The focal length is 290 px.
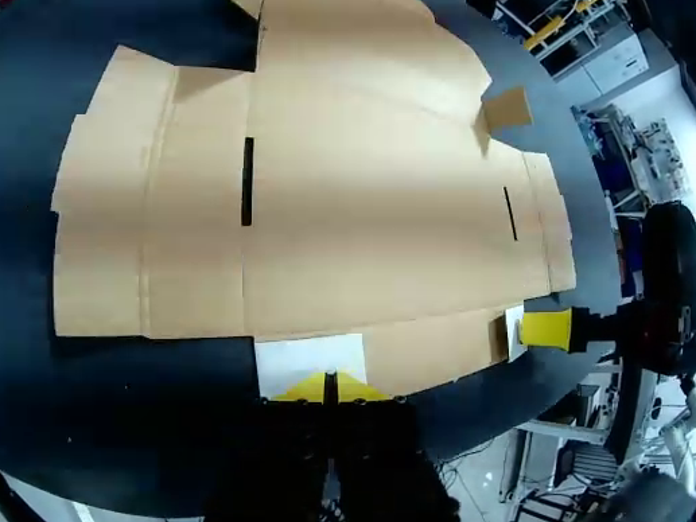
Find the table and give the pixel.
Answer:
(20, 397)

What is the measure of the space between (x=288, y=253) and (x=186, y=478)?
109 millimetres

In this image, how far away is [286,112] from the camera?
0.132 meters

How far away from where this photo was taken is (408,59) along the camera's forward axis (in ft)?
0.616

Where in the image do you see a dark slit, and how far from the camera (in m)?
(247,179), 0.117 m

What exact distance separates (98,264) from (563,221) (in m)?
0.335

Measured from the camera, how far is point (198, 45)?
0.119m

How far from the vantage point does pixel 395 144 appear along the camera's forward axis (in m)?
0.157

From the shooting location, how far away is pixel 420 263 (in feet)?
0.478

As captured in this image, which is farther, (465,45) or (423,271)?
(465,45)

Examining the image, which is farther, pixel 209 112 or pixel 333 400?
pixel 209 112

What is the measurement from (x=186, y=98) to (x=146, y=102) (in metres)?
0.022

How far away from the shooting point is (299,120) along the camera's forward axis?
13.4cm

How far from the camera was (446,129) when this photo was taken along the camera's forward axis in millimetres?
182

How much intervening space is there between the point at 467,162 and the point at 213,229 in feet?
0.562

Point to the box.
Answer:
(343, 209)

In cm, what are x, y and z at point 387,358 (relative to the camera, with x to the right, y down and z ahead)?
(1.9, 4.5, 12.6)

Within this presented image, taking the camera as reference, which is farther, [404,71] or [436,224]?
[404,71]

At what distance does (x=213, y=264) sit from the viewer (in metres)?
0.104

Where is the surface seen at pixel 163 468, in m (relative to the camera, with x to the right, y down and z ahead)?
(-0.076, 0.087, 0.075)
